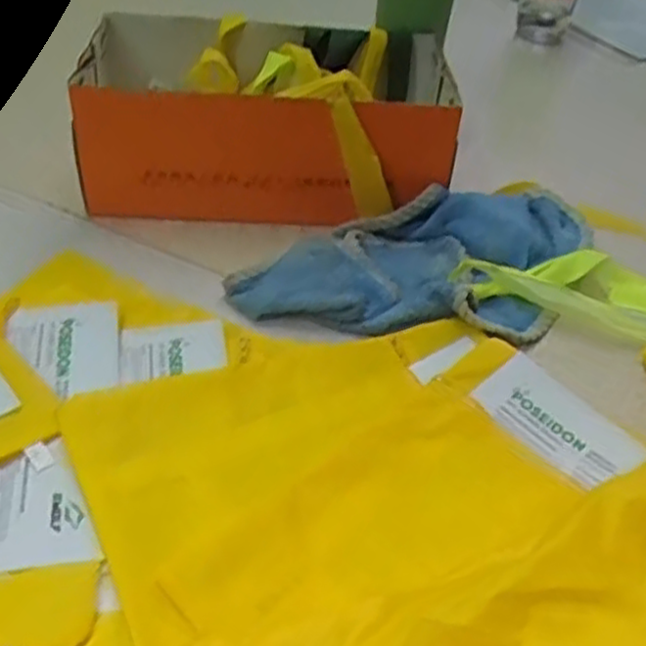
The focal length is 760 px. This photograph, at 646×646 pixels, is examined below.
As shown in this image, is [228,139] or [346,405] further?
[228,139]

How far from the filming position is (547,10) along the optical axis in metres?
0.955

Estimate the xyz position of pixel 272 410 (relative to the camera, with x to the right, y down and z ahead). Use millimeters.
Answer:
(-30, 53, 461)

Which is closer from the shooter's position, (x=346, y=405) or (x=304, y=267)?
(x=346, y=405)

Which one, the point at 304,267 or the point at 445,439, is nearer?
the point at 445,439

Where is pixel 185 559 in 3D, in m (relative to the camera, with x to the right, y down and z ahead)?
(-0.067, 0.116, 0.373)

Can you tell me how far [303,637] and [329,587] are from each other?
0.039m

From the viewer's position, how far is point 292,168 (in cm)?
61.0

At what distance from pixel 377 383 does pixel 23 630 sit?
250 mm

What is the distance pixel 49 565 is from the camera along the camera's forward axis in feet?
1.178

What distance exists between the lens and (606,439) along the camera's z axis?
483 millimetres

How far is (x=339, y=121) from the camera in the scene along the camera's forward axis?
1.899 ft

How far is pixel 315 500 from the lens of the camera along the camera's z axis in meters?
0.424

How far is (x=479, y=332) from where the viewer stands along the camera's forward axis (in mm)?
542

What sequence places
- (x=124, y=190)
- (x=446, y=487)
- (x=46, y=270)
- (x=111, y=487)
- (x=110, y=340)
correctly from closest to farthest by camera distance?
(x=111, y=487), (x=446, y=487), (x=110, y=340), (x=46, y=270), (x=124, y=190)

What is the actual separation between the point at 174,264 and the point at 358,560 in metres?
0.292

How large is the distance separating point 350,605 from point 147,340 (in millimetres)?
225

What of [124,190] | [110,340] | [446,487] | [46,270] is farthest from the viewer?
[124,190]

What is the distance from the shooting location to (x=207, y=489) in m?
0.407

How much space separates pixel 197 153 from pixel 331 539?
33.5cm

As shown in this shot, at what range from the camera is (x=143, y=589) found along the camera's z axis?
357 millimetres

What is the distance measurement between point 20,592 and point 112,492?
0.064 meters

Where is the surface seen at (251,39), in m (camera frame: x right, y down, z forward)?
(-0.063, -0.248, 0.673)
